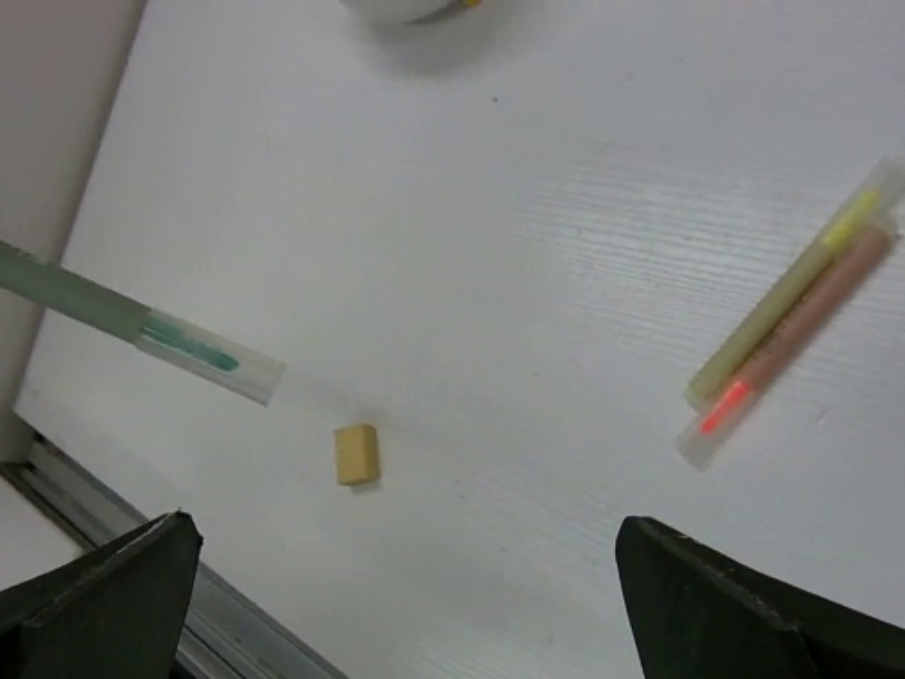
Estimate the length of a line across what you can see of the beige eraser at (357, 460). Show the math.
Real size ≈ 3.3 cm
Edge pixels: (355, 426), (359, 484)
Size in pixels = √((359 − 355)² + (484 − 426)²) = 58 px
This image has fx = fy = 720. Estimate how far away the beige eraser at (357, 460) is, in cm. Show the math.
Depth = focal length × real size / size in pixels = 720 × 3.3 / 58 = 41.0 cm
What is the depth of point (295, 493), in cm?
44.4
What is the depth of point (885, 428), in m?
0.267
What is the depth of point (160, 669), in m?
0.130
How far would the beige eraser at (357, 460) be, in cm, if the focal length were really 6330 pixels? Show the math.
Depth = focal length × real size / size in pixels = 6330 × 3.3 / 58 = 360.2 cm
